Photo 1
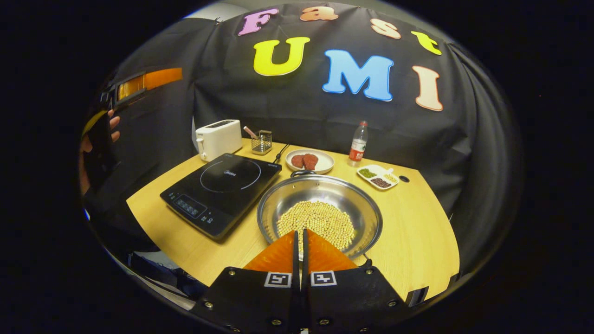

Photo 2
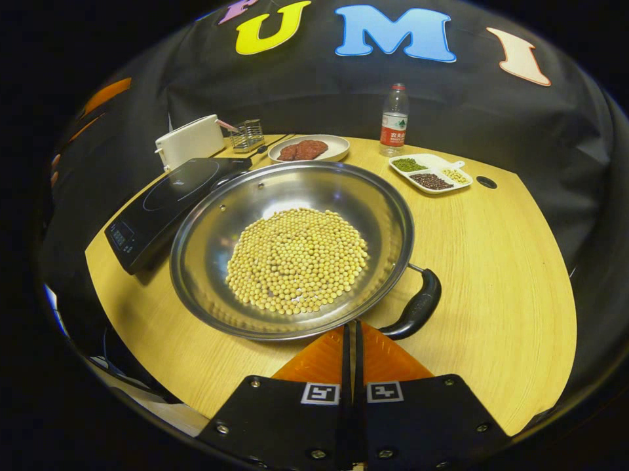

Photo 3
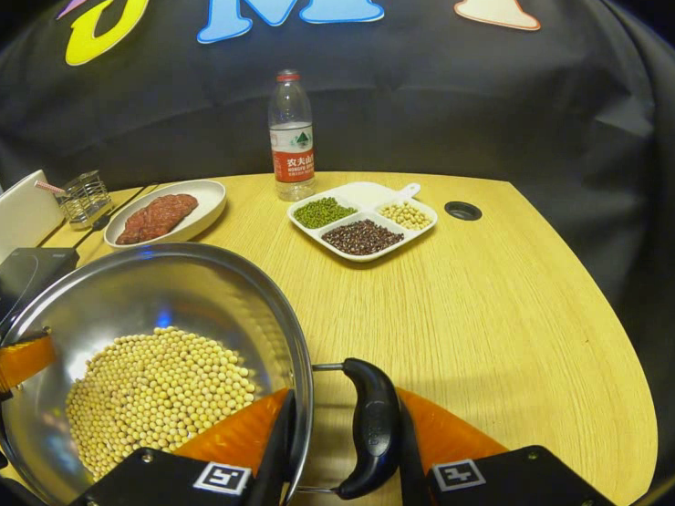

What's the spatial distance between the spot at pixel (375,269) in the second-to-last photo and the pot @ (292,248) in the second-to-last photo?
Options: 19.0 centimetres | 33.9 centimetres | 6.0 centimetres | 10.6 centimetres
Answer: 10.6 centimetres
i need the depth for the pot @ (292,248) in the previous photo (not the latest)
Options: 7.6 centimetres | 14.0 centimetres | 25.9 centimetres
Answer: 25.9 centimetres
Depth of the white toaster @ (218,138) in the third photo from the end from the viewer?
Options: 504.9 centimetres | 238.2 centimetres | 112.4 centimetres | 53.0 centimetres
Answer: 53.0 centimetres
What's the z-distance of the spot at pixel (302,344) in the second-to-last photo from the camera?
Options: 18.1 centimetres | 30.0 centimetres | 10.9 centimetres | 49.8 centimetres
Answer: 18.1 centimetres
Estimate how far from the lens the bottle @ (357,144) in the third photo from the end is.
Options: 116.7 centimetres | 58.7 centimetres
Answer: 58.7 centimetres
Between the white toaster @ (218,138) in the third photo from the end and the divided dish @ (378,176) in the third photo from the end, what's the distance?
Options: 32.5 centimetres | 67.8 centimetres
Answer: 67.8 centimetres
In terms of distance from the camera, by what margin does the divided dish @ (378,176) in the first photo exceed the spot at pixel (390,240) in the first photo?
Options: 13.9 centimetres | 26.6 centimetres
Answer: 26.6 centimetres
